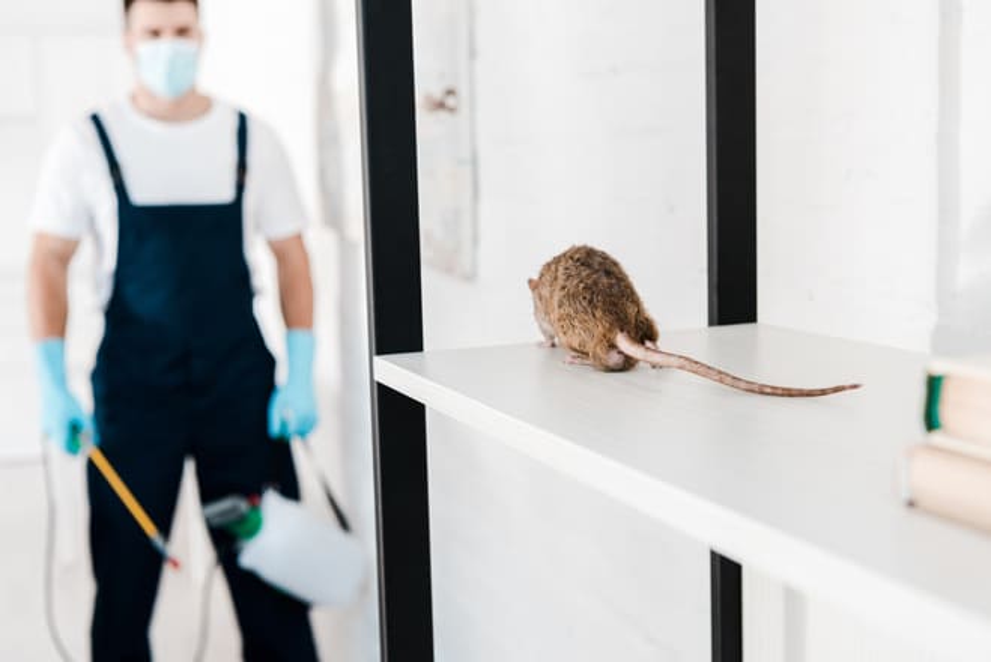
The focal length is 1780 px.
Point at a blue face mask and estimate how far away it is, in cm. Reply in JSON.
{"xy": [167, 66], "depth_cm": 374.5}
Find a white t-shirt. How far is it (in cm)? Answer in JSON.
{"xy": [163, 176], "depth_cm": 368.7}
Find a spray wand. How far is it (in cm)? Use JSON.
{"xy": [127, 497], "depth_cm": 360.9}
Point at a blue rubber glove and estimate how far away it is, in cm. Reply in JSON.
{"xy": [295, 391], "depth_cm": 379.8}
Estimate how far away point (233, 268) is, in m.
3.76
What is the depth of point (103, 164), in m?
3.60
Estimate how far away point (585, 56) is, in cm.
262.0
